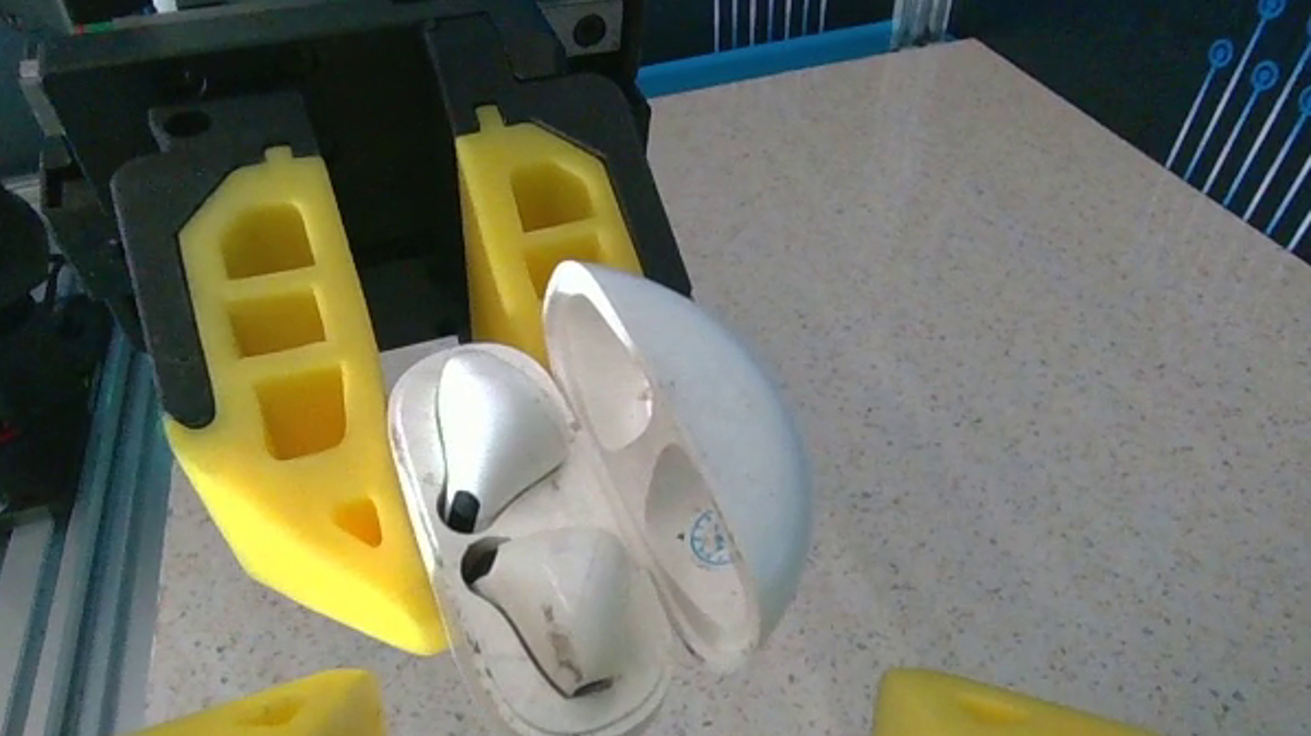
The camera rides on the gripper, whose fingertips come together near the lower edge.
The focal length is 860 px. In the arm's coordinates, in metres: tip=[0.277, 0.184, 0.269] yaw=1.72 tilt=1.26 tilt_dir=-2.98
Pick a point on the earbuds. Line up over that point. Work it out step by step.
Earbuds: pixel (489, 417)
Where the gripper would land: (625, 712)
Offset right in the picture ≈ -0.013 m
Offset up in the picture ≈ 0.020 m
Picture right, in the arm's axes = (cos(yaw), sin(yaw)) = (cos(1.72), sin(1.72)) = (-0.149, 0.989)
Picture up, in the arm's axes = (-sin(yaw), cos(yaw)) = (-0.989, -0.149)
Move = offset right × picture right + offset up × picture up = -0.013 × (-0.149, 0.989) + 0.020 × (-0.989, -0.149) = (-0.018, -0.016) m
New position = tip + move = (0.277, 0.184) + (-0.018, -0.016) = (0.259, 0.168) m
Length of the move = √((-0.018)² + (-0.016)²) = 0.024 m
Already lined up (within 0.02 m)? 0.024 ≥ 0.02, so no
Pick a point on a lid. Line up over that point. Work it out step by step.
Lid: pixel (709, 450)
Where the gripper would land: (625, 712)
Offset right in the picture ≈ 0.009 m
Offset up in the picture ≈ 0.012 m
Picture right, in the arm's axes = (cos(yaw), sin(yaw)) = (cos(1.72), sin(1.72)) = (-0.149, 0.989)
Picture up, in the arm's axes = (-sin(yaw), cos(yaw)) = (-0.989, -0.149)
Move = offset right × picture right + offset up × picture up = 0.009 × (-0.149, 0.989) + 0.012 × (-0.989, -0.149) = (-0.013, 0.007) m
New position = tip + move = (0.277, 0.184) + (-0.013, 0.007) = (0.264, 0.191) m
Length of the move = √((-0.013)² + 0.007²) = 0.015 m
Already lined up (within 0.02 m)? 0.015 < 0.02, so yes
